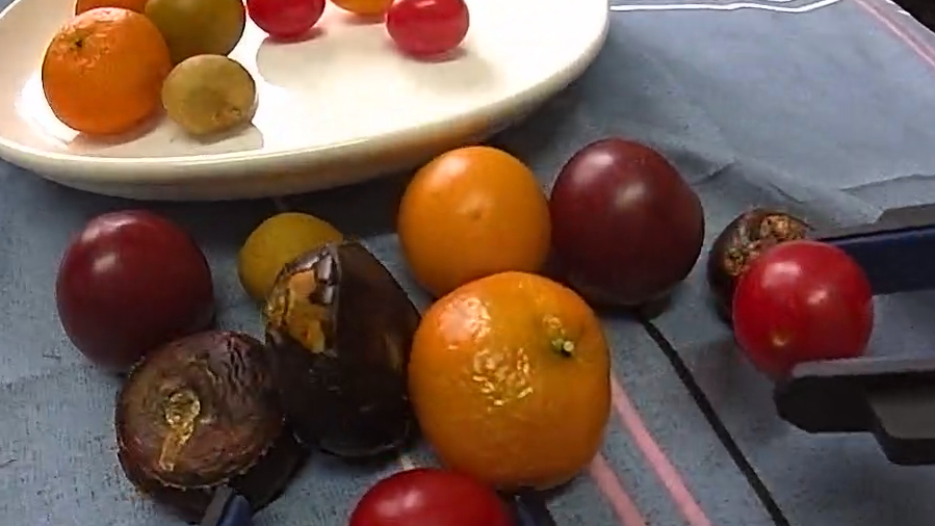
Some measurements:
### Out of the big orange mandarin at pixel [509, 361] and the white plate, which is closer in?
big orange mandarin

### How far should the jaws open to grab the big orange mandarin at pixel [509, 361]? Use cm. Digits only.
3.8

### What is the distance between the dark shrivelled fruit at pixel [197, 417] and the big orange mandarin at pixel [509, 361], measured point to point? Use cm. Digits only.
6.1

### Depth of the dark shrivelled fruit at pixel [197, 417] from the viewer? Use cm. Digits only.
12.3

